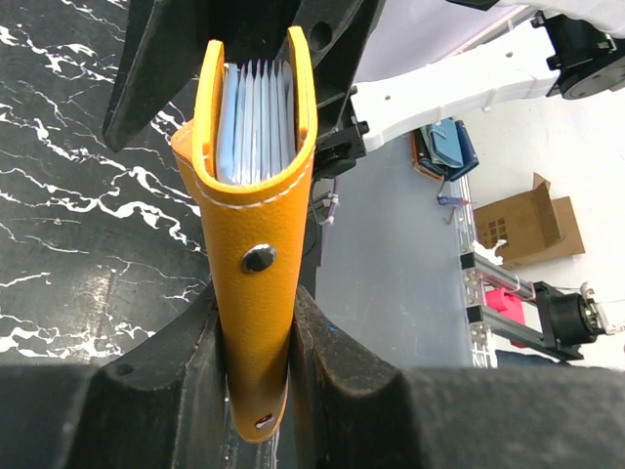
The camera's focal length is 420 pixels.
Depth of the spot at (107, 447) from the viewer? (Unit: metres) About 0.042 metres
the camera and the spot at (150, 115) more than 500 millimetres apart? No
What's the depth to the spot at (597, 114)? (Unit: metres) About 2.317 metres
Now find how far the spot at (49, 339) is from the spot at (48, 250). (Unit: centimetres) About 7.7 centimetres
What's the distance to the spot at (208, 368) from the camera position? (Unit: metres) About 0.088 metres
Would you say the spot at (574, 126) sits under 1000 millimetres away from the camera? No
